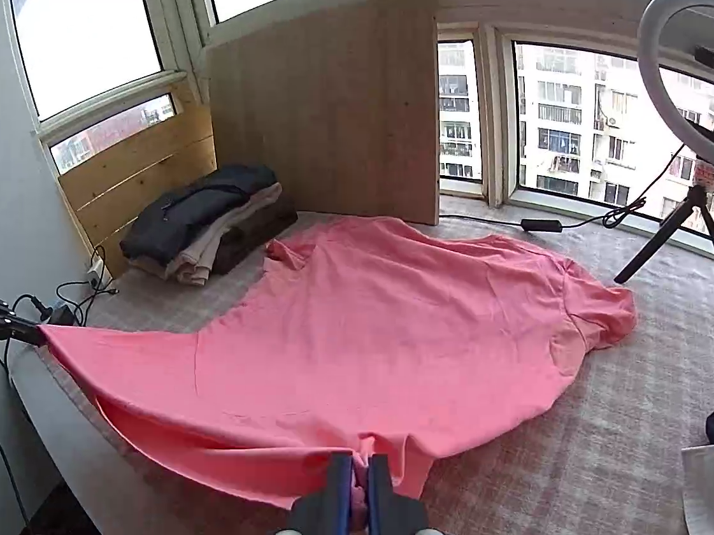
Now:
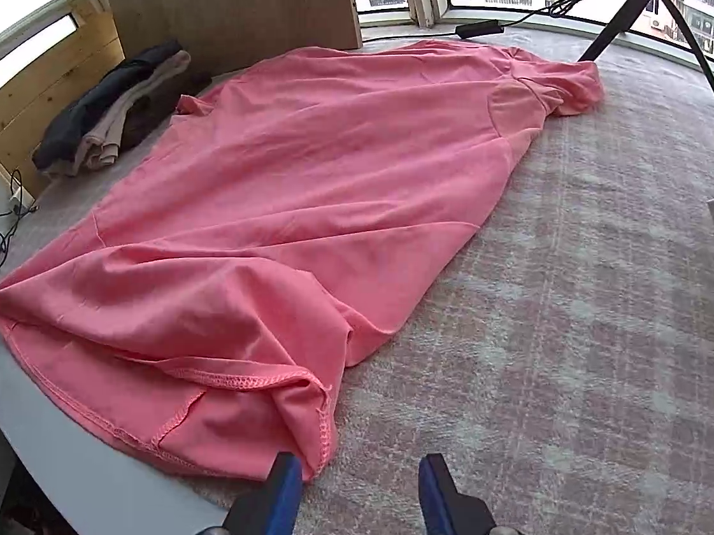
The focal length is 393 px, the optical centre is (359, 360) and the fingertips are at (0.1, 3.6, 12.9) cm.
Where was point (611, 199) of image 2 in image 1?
[611, 443]
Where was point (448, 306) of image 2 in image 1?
[482, 526]
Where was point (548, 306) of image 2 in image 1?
[545, 533]
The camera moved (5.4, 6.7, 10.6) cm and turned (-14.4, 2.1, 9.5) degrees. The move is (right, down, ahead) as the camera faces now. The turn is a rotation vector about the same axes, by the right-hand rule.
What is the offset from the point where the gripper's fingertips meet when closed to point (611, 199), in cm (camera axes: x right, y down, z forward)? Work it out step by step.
Same point in image 1: (611, 443)
Lens distortion: too large to triangulate
Estimated depth ≈ 20.2 cm
Right of the camera ≈ 16.5 cm
Down from the camera ≈ -10.5 cm
From the fingertips = (right, down, depth) - fingertips = (16.5, -10.5, 20.2) - (0.1, 3.6, 12.9) = (16.4, -14.1, 7.3) cm
Between the fingers? no
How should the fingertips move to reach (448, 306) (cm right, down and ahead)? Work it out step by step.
Same point in image 1: (482, 526)
Lens distortion: too large to triangulate
Estimated depth ≈ 19.1 cm
Right of the camera = (x - centre x) · depth / focal length = (448 - 359) · 19.1 / 393 = 4.3 cm
Down from the camera = (y - centre y) · depth / focal length = (306 - 360) · 19.1 / 393 = -2.6 cm
From the fingertips = (right, down, depth) - fingertips = (4.3, -2.6, 19.1) - (0.1, 3.6, 12.9) = (4.2, -6.2, 6.2) cm
Between the fingers? no
